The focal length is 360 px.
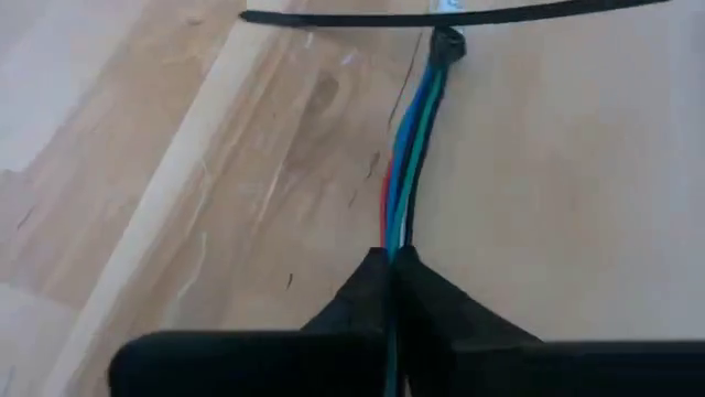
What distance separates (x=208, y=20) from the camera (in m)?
0.126

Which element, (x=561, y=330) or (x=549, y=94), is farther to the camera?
(x=549, y=94)

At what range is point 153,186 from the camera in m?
0.106

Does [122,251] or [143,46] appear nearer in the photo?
[122,251]

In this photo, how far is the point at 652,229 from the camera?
96 mm

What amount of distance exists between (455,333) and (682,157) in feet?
0.314

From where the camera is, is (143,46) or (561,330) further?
(143,46)

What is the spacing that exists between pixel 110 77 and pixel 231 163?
56 millimetres

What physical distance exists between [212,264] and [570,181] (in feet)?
0.340

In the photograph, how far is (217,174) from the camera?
10.7 cm

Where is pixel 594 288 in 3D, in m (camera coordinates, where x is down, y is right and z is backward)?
(0.022, 0.062, -0.092)

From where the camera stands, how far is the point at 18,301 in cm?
9.7

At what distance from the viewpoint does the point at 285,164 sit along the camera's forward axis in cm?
10.7

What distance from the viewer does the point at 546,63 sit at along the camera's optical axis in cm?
11.5

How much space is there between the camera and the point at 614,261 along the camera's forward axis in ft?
0.308

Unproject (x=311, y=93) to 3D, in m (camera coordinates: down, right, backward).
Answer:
(-0.035, -0.014, -0.115)

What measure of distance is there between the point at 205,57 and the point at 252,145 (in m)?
0.039

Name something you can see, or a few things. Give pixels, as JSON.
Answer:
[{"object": "cables", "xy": [410, 154]}]
